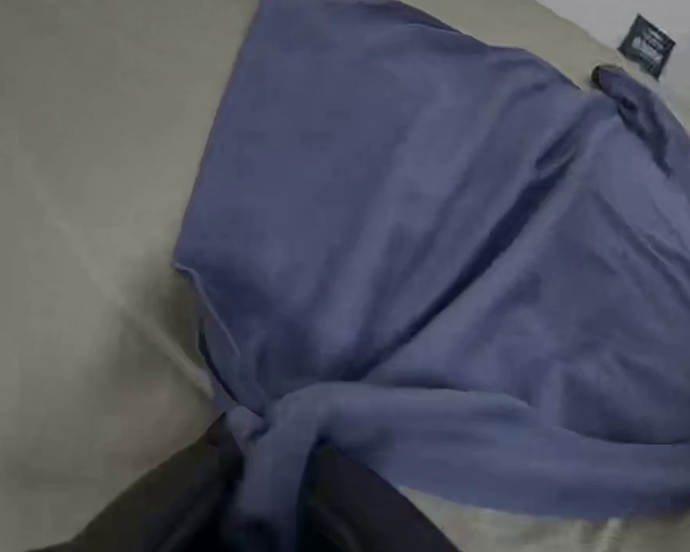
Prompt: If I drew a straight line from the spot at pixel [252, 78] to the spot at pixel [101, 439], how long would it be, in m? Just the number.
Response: 0.215

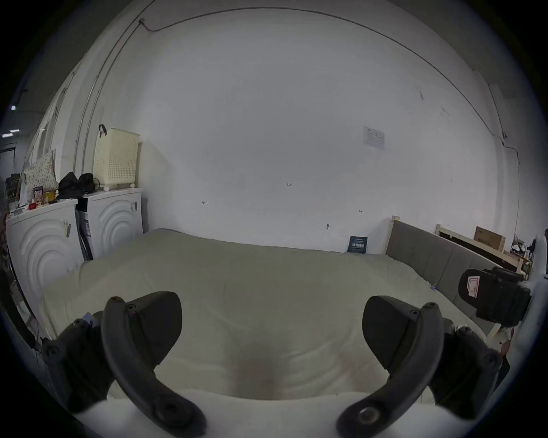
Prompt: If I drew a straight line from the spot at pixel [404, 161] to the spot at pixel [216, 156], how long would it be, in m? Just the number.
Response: 1.624

